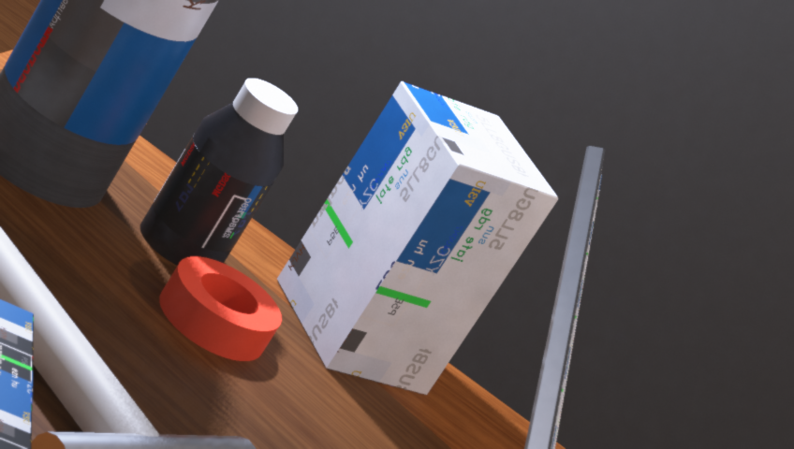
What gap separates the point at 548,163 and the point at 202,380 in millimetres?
441

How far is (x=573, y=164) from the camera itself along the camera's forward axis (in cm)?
151.2

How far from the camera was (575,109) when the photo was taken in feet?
4.936

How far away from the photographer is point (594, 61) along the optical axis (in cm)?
149.4

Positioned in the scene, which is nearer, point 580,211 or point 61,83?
point 580,211

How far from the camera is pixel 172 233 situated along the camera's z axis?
3.990 feet

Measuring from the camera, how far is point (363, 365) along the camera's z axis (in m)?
1.222

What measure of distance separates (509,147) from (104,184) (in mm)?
207

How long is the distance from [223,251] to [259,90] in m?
0.086

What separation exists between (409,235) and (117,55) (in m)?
0.167

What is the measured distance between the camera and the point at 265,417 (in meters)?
1.136

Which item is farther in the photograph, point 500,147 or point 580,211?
point 500,147

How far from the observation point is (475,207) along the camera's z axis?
1.188 meters

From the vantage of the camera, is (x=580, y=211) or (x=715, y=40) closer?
(x=580, y=211)

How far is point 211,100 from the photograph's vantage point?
1584 millimetres

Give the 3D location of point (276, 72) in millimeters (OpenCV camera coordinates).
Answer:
(-78, -99, 1565)

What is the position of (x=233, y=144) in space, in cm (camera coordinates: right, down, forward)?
(-8.1, -4.0, 119.8)
